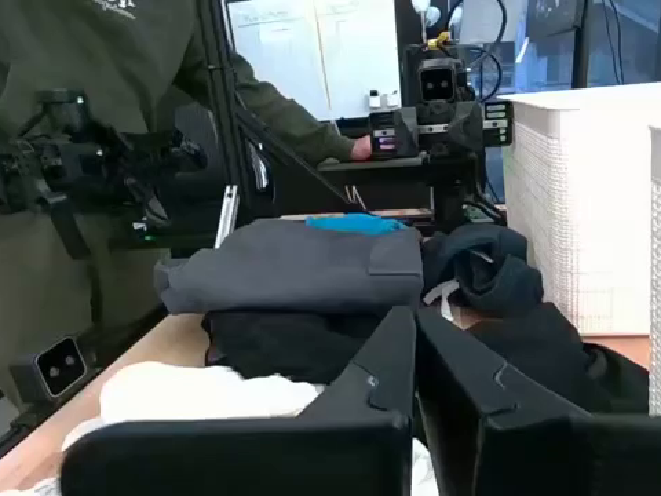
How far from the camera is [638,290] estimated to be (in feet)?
1.222

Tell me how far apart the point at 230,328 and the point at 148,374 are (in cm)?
8.7

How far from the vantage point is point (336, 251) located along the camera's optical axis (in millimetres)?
466

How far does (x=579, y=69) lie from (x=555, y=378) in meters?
1.290

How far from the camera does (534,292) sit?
446mm

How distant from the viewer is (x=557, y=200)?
37.6 centimetres

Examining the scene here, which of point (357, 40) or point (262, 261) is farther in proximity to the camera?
point (357, 40)

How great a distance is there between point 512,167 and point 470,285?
196 millimetres

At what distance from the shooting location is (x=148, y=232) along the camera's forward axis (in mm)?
897

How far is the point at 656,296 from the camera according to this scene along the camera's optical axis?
19.4 cm

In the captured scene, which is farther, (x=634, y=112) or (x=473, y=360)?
(x=634, y=112)

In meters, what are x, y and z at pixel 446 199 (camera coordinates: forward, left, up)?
(0.723, -0.191, 0.080)

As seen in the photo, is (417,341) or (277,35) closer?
(417,341)

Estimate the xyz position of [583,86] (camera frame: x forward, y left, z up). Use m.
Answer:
(1.317, -0.784, 0.504)

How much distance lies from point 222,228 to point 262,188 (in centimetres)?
11.0

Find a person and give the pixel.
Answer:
(11, 97)

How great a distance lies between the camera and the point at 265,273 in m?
0.461

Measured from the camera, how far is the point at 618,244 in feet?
1.176
